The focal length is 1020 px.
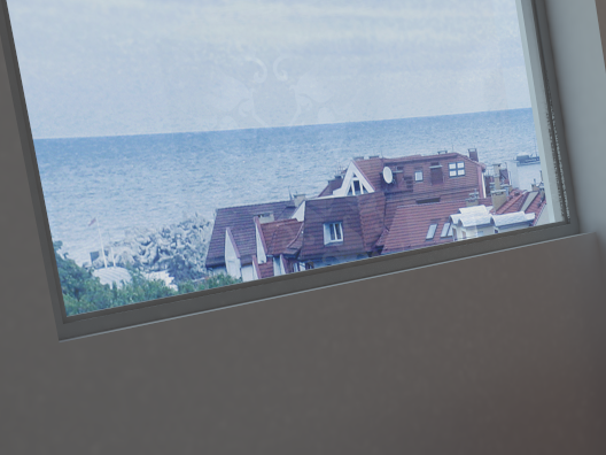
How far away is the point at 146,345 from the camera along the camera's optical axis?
11.3 feet

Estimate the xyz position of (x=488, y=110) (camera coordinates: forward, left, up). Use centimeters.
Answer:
(438, -80, 50)

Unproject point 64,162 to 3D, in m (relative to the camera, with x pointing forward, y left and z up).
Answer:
(3.50, 0.79, 0.21)

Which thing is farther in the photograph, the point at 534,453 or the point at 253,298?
the point at 534,453

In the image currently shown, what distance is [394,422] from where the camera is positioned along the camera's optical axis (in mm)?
3876

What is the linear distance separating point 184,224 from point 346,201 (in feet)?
2.22

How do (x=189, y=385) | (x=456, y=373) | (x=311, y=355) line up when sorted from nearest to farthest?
(x=189, y=385)
(x=311, y=355)
(x=456, y=373)

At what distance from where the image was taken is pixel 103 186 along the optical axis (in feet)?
11.7

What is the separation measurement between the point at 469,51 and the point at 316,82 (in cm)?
78

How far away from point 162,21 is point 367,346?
54.8 inches

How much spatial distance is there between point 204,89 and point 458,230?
123 centimetres

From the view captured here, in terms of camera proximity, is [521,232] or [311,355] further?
[521,232]

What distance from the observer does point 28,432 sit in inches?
128

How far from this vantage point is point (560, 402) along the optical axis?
4.28 meters

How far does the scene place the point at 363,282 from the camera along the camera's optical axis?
3.86m

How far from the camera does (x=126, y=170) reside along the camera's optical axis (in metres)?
3.60

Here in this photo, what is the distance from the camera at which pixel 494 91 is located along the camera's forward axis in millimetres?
4404

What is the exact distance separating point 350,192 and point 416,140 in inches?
15.4

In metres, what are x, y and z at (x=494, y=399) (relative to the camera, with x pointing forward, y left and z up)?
(4.11, -0.79, -0.71)

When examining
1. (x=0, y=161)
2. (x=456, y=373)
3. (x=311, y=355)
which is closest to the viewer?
(x=0, y=161)

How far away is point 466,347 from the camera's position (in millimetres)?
4066

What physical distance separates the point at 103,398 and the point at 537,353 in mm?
1863

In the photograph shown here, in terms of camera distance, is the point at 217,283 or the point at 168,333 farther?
the point at 217,283
